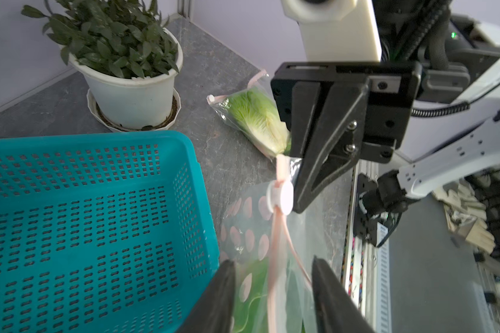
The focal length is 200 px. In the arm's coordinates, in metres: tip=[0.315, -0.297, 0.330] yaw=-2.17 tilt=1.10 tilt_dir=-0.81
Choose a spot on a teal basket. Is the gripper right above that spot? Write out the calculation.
Teal basket: pixel (100, 245)
Spot straight below the gripper: (200, 292)
Offset right in the picture ≈ -0.161 m
Offset up in the picture ≈ 0.057 m
Picture right, in the arm's axes = (cos(yaw), sin(yaw)) = (cos(-2.17), sin(-2.17)) = (-0.564, -0.826)
Picture up, in the arm's axes = (-sin(yaw), cos(yaw)) = (0.826, -0.564)
Move = offset right · picture right + offset up · picture up = -0.161 · (-0.564, -0.826) + 0.057 · (0.826, -0.564) = (0.138, 0.101) m
New position = tip + move = (0.315, -0.297) + (0.138, 0.101) = (0.453, -0.196) m
Distance to move = √(0.138² + 0.101²) = 0.171 m
Lined up (within 0.02 m)? 0.171 ≥ 0.02, so no
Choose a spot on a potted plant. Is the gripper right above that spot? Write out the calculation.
Potted plant: pixel (116, 42)
Spot straight below the gripper: (200, 292)
Offset right in the picture ≈ -0.189 m
Offset up in the picture ≈ 0.282 m
Picture right, in the arm's axes = (cos(yaw), sin(yaw)) = (cos(-2.17), sin(-2.17)) = (-0.564, -0.826)
Picture up, in the arm's axes = (-sin(yaw), cos(yaw)) = (0.826, -0.564)
Move = offset right · picture right + offset up · picture up = -0.189 · (-0.564, -0.826) + 0.282 · (0.826, -0.564) = (0.340, -0.003) m
New position = tip + move = (0.315, -0.297) + (0.340, -0.003) = (0.655, -0.300) m
Distance to move = √(0.340² + (-0.003)²) = 0.340 m
Lined up (within 0.02 m)? 0.340 ≥ 0.02, so no
